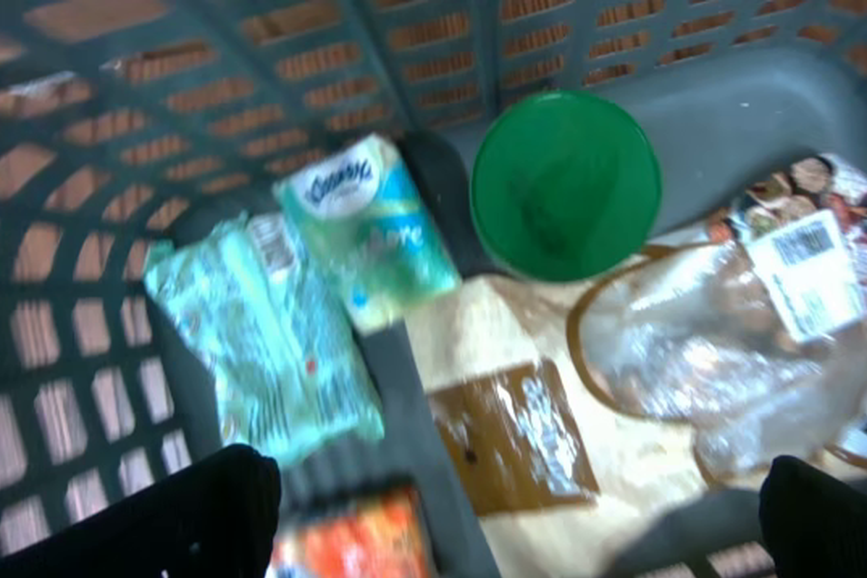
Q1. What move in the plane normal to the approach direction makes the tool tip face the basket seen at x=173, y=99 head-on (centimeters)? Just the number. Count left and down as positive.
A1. (10.5, -5.5)

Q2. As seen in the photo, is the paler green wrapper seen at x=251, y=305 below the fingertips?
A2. nope

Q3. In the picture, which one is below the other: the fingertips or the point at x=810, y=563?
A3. the point at x=810, y=563

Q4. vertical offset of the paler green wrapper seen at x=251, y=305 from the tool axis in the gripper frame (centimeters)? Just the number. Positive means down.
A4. 3.7

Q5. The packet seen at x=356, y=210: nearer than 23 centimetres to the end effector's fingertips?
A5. yep

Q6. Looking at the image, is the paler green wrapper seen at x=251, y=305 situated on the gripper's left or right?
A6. left

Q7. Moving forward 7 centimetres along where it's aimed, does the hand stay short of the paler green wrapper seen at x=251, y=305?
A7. yep

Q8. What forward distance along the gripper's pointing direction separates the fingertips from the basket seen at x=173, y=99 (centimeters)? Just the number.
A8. 9.9

